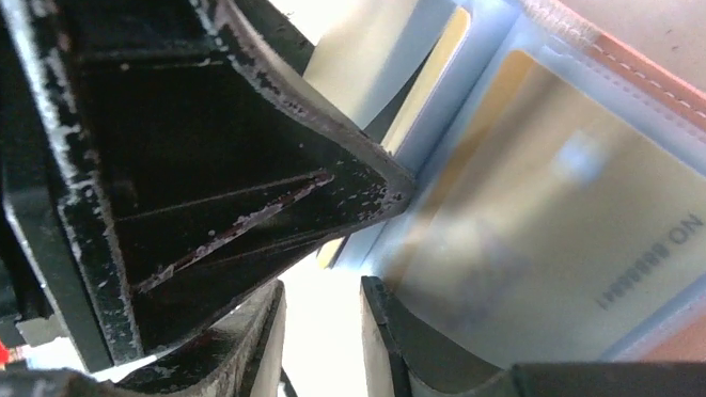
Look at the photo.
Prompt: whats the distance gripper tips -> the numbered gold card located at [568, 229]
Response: 7.7 cm from the fingertips.

